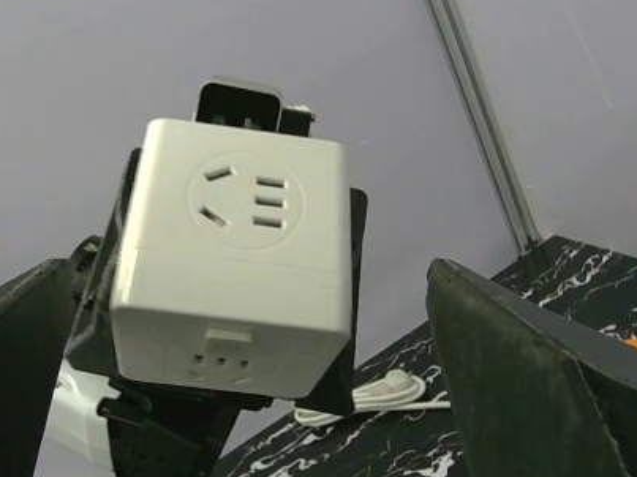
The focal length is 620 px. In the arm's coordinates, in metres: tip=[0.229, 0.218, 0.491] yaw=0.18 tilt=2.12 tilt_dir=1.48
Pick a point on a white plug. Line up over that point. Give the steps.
White plug: at (233, 274)
Going straight down, the gripper lands at: (254, 290)
Error right in the image ≈ -0.005 m
Error up in the image ≈ 0.003 m
Image right, in the arm's axes = (cos(yaw), sin(yaw)) = (cos(0.18), sin(0.18)) = (0.984, 0.179)
Image up, in the arm's axes = (-sin(yaw), cos(yaw)) = (-0.179, 0.984)
Move = error right · image right + error up · image up = -0.005 · (0.984, 0.179) + 0.003 · (-0.179, 0.984) = (-0.005, 0.002) m
Target = tip + move = (0.229, 0.218) + (-0.005, 0.002) = (0.224, 0.220) m
Length of the move = √((-0.005)² + 0.002²) = 0.005 m
Lined up before moving (within 0.02 m)? 0.005 < 0.02, so yes
